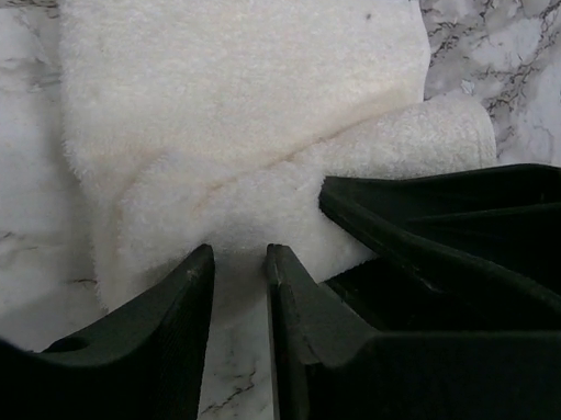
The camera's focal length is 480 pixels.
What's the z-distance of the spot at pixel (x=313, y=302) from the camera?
9.7 cm
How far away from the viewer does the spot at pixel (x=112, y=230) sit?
14.6 cm
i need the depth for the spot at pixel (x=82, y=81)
14.0 cm
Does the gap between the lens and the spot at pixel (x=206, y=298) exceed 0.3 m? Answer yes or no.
no
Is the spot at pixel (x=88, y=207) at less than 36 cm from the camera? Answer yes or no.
yes
